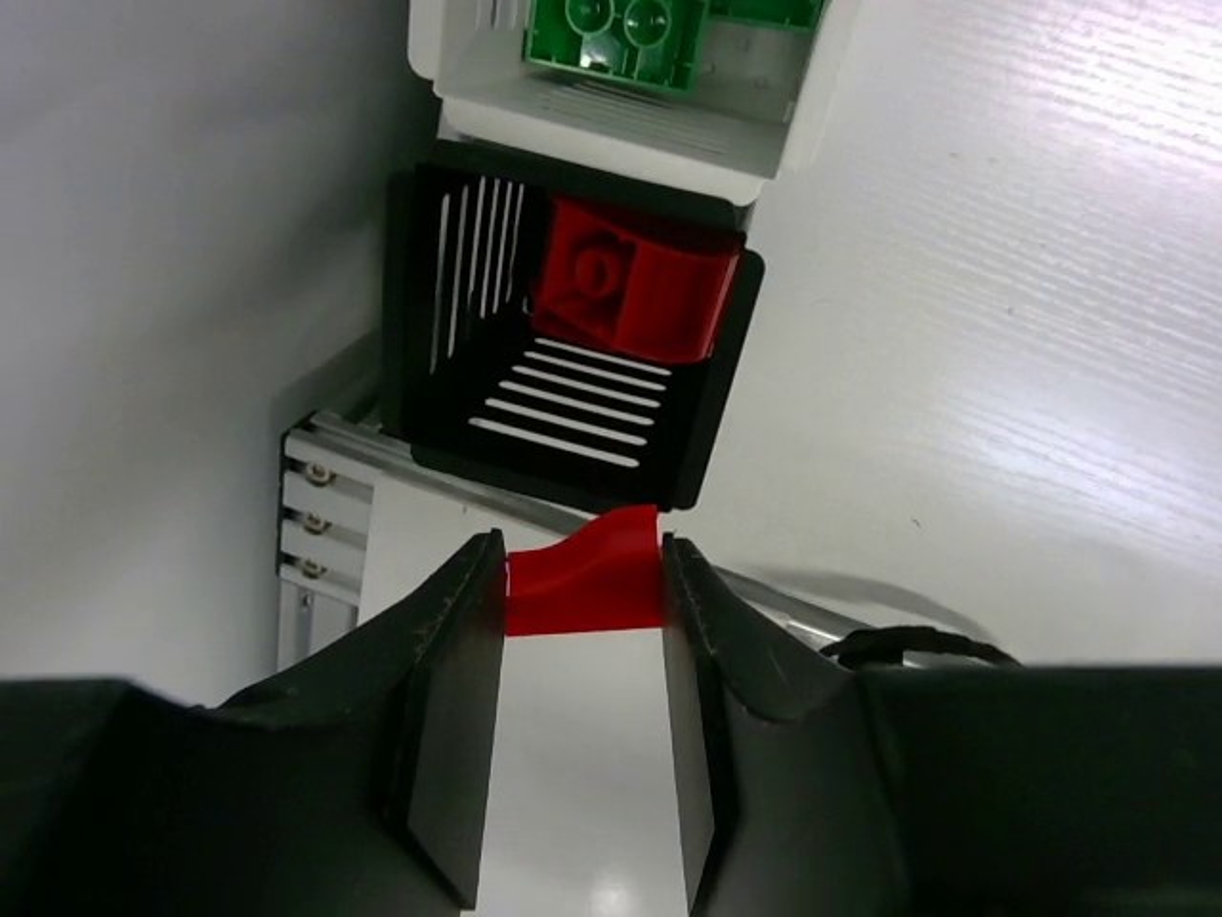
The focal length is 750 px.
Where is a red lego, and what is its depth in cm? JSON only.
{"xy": [585, 583], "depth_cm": 14.6}
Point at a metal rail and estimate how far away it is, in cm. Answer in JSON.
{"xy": [325, 516], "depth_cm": 35.7}
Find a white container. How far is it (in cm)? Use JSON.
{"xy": [802, 96], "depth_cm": 14.1}
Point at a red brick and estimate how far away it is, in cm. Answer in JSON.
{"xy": [631, 291], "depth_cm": 20.3}
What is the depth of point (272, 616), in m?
0.414
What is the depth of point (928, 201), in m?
0.240
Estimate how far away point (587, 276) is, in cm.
21.2
